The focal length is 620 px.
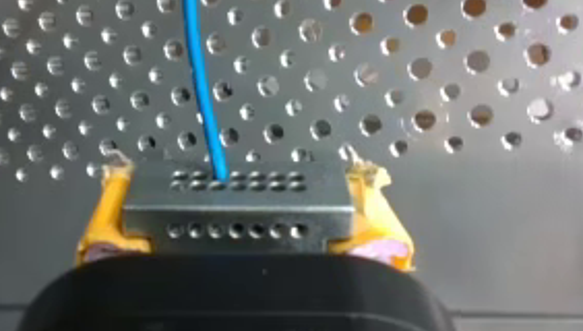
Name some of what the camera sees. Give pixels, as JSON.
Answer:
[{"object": "grey connector", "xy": [234, 212]}, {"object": "blue cable", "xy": [199, 52]}]

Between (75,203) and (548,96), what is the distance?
0.209 metres

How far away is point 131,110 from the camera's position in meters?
0.277

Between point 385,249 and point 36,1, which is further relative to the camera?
point 36,1

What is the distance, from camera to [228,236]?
11.0 centimetres

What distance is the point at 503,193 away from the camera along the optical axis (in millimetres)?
245

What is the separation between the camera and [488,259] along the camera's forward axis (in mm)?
251

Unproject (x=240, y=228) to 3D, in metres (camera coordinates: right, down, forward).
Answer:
(-0.009, 0.011, 0.110)

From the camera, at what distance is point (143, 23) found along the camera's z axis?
269mm

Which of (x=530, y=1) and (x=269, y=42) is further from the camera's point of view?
(x=269, y=42)

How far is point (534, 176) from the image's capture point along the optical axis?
241 mm

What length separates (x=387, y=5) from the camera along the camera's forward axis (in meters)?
0.243

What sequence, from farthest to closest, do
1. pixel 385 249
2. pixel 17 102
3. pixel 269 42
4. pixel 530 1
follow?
1. pixel 17 102
2. pixel 269 42
3. pixel 530 1
4. pixel 385 249

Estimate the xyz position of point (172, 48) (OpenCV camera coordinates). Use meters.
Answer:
(-0.052, -0.051, 0.270)

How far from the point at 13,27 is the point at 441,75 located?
0.197 meters

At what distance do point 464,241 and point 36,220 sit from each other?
0.654 feet

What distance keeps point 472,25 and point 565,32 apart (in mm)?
31

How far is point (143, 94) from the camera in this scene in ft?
0.909
